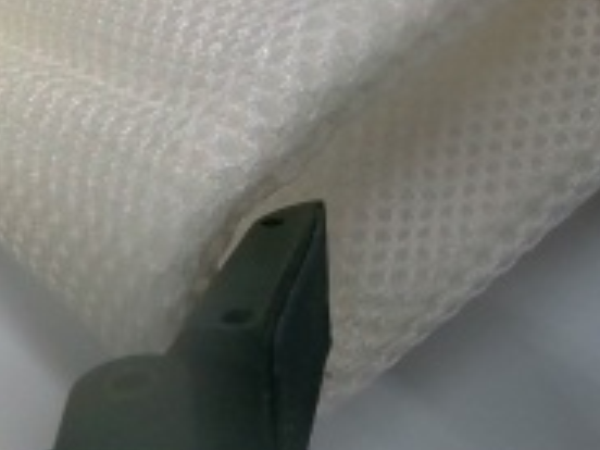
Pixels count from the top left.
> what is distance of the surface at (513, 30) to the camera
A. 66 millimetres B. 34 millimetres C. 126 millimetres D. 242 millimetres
C
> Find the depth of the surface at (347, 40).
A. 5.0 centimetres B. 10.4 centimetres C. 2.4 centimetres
B
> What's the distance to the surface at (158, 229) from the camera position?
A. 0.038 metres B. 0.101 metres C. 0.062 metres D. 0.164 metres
B
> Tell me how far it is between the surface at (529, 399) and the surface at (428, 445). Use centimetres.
2.3 centimetres
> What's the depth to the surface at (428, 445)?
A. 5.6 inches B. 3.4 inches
A
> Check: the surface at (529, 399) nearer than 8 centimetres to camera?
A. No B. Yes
A
